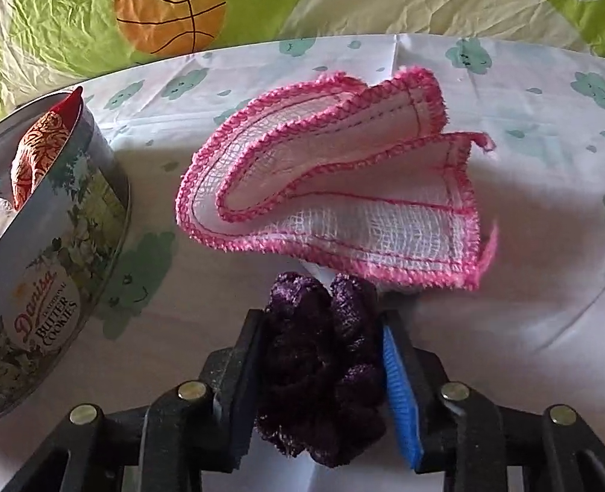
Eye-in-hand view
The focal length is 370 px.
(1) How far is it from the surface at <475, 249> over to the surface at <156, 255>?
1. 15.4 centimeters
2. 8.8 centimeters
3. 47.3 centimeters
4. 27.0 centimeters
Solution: 1.
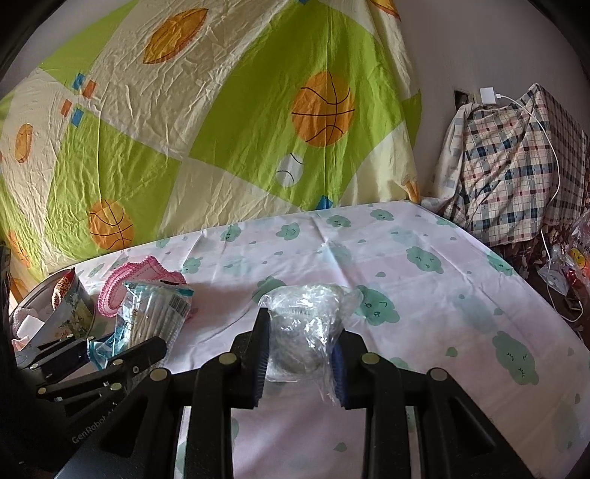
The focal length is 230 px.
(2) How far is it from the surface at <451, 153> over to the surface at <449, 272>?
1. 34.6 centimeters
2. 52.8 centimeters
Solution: 1.
